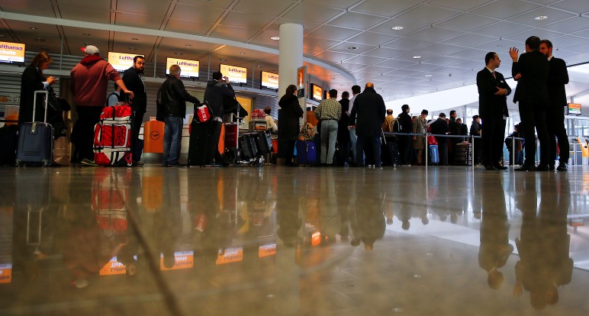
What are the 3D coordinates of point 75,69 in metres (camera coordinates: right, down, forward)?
(-2.70, -1.09, 5.26)

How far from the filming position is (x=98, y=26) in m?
10.9

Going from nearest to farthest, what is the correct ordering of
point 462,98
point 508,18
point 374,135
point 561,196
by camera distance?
1. point 561,196
2. point 374,135
3. point 508,18
4. point 462,98

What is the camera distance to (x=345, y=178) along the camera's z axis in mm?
3058

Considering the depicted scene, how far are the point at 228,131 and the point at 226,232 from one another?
689cm

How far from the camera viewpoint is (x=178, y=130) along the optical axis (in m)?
6.32

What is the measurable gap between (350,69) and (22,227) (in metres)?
16.0

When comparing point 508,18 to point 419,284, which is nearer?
point 419,284

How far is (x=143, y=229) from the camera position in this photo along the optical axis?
642 millimetres

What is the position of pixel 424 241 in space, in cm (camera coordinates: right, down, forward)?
(17, 11, 56)

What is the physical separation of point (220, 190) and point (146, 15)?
9844 millimetres

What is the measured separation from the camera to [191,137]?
21.2 ft

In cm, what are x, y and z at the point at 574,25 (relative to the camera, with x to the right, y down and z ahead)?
(700, -331, 1064)

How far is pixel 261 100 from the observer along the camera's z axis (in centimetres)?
1551

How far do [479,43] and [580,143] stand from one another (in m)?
7.26

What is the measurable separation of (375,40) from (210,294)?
1247 cm

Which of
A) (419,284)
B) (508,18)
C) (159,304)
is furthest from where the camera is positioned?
(508,18)

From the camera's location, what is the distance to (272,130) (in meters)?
10.0

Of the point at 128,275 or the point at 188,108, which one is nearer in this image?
the point at 128,275

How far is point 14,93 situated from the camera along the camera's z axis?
1277 cm

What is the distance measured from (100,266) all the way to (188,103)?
595 inches

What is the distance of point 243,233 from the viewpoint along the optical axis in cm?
62

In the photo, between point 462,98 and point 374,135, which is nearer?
point 374,135
